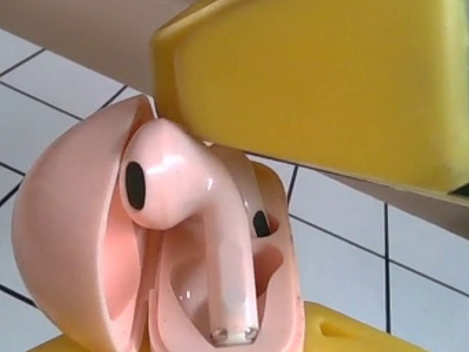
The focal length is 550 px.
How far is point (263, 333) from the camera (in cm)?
6.8
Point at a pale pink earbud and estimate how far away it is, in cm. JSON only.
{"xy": [173, 182], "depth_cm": 7.2}
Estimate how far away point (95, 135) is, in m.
0.078
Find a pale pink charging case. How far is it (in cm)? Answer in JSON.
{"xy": [109, 279], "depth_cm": 6.5}
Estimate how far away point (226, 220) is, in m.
0.076
